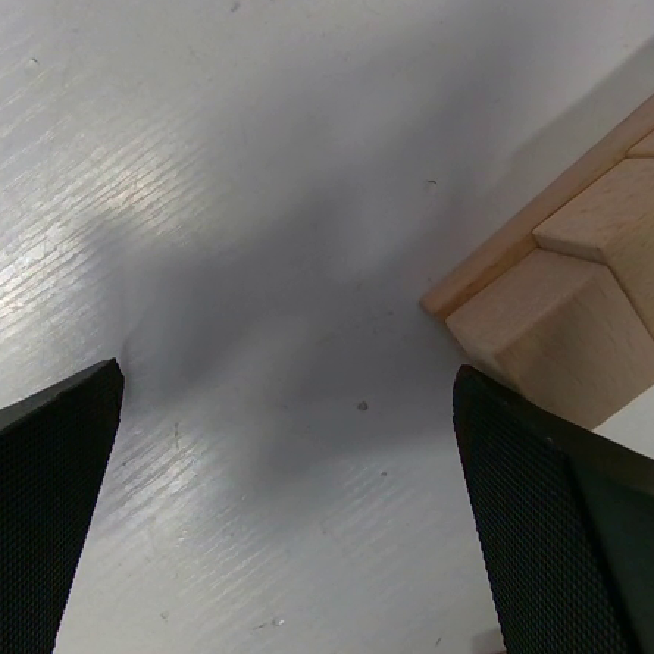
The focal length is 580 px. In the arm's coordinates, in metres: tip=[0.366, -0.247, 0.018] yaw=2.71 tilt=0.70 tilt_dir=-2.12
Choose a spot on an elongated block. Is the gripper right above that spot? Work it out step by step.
Elongated block: at (554, 329)
Going straight down, the gripper lands at: (282, 363)
Offset right in the image ~ 0.053 m
Offset up in the image ~ 0.019 m
Image right, in the arm's axes = (cos(yaw), sin(yaw)) = (cos(2.71), sin(2.71)) = (-0.908, 0.418)
Image up, in the arm's axes = (-sin(yaw), cos(yaw)) = (-0.418, -0.908)
Move = offset right * image right + offset up * image up = 0.053 * (-0.908, 0.418) + 0.019 * (-0.418, -0.908) = (-0.056, 0.005) m
Target = tip + move = (0.366, -0.247) + (-0.056, 0.005) = (0.310, -0.242) m
Distance to move = sqrt((-0.056)**2 + 0.005**2) = 0.056 m
Lined up (within 0.02 m)? 0.056 >= 0.02, so no
